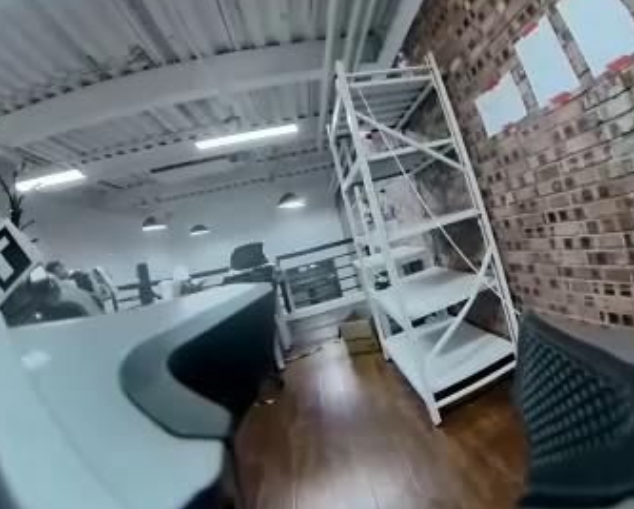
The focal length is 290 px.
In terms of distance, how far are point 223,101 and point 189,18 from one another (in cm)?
91.4

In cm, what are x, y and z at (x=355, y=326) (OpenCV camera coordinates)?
(31.7, 64.3, 262.6)

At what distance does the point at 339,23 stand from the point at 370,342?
2946 mm

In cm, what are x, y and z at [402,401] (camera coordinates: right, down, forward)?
(47.7, 92.7, 175.8)

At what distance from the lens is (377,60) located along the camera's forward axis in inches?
90.38

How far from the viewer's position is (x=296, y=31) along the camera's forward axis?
2.167m

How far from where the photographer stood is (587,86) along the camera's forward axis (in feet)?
1.760

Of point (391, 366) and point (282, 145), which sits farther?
point (282, 145)

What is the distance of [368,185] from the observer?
53.39 inches

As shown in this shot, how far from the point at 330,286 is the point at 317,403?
279.3 centimetres

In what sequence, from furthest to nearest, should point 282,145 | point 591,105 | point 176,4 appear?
point 282,145 > point 176,4 > point 591,105

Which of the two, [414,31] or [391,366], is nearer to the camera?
[414,31]

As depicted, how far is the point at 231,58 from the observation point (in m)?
2.328

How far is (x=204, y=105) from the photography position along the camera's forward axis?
3.345 metres

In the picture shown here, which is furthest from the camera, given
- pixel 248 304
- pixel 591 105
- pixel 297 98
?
pixel 297 98

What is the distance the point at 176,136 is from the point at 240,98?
57.70 inches

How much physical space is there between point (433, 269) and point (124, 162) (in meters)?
4.796

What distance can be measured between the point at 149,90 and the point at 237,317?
3151mm

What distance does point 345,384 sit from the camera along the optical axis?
2.224 meters

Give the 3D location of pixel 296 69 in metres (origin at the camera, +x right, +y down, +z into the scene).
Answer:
(-0.273, -1.690, 2.355)

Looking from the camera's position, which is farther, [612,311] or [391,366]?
[391,366]

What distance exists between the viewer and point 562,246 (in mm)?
925

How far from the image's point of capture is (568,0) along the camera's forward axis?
1.415 feet
